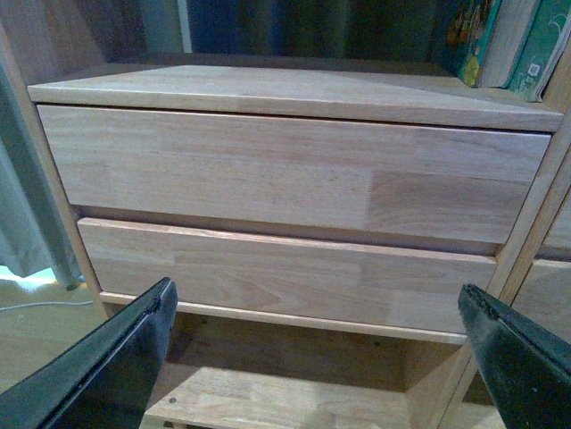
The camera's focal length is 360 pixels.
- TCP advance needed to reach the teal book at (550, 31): 12.4 in.
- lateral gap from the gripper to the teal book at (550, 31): Right: 9.9 in.
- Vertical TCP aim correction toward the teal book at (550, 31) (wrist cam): Up.
